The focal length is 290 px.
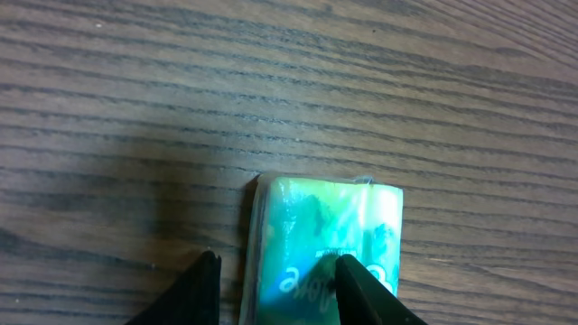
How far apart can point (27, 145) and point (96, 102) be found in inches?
0.95

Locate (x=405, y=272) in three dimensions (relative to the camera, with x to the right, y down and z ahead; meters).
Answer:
(0.053, 0.050, 0.130)

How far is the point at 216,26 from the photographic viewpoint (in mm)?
112

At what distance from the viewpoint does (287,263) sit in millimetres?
88

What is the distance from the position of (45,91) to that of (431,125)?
6.08 inches

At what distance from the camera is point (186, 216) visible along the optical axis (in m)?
0.105

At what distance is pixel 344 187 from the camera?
9.4cm

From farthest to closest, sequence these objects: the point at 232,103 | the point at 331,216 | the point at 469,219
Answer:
the point at 469,219 → the point at 232,103 → the point at 331,216

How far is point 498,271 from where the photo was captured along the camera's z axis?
0.479ft

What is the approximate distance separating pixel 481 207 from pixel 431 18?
0.320 ft

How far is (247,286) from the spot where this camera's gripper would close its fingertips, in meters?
0.019

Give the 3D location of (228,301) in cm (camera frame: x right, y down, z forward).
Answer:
(-2.1, 5.2, 10.7)

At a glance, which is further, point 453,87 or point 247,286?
point 453,87

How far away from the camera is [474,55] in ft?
0.496

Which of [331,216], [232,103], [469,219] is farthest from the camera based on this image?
[469,219]

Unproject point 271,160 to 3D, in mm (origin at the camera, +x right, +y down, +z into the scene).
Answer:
(-6, 0, 115)

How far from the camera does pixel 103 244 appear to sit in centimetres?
9.7

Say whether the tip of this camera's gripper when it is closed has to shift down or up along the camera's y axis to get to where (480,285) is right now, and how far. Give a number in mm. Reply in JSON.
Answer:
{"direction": "down", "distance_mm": 26}

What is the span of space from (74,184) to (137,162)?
20 millimetres

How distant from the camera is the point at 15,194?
9.1cm

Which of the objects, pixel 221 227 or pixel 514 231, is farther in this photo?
pixel 514 231

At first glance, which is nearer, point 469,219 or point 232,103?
point 232,103

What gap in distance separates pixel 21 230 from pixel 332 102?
118 millimetres

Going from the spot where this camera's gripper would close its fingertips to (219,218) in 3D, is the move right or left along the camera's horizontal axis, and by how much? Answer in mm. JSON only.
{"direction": "left", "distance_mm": 24}

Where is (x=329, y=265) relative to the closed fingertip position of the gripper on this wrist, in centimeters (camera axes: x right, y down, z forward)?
(1.3, -0.2, -0.4)

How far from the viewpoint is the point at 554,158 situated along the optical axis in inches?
6.43
